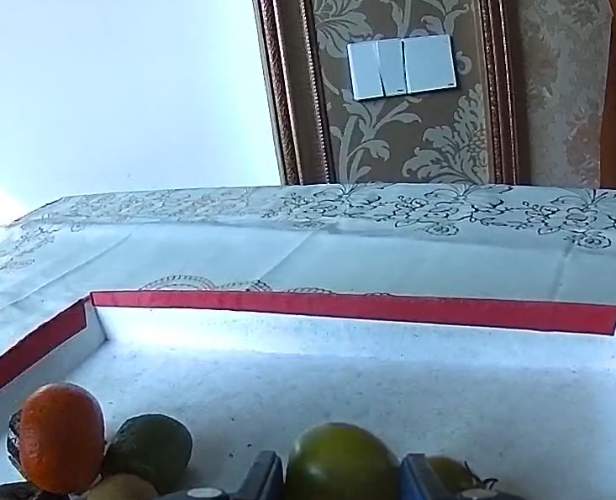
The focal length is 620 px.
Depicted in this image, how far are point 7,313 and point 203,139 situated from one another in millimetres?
546

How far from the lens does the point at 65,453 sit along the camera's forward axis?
213mm

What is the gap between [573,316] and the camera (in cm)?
27.3

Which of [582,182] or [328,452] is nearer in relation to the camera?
[328,452]

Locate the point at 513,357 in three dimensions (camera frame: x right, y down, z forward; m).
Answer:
(0.099, 0.051, 0.287)

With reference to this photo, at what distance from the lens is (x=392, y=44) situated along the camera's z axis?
93.3cm

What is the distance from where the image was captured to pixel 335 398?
0.289 m

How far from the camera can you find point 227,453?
266mm

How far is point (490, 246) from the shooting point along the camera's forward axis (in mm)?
443

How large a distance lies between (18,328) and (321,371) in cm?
25.7

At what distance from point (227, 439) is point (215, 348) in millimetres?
87

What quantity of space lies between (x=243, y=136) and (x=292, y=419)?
74.3 cm

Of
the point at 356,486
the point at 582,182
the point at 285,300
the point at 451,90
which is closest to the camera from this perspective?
the point at 356,486

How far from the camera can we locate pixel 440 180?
3.383ft

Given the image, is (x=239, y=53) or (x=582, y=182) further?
(x=582, y=182)

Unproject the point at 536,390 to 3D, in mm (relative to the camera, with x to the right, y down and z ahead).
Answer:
(105, 63, 268)

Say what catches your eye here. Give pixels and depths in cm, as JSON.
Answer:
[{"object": "green fruit", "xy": [342, 483], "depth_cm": 12.5}]

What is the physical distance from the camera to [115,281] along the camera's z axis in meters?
0.495
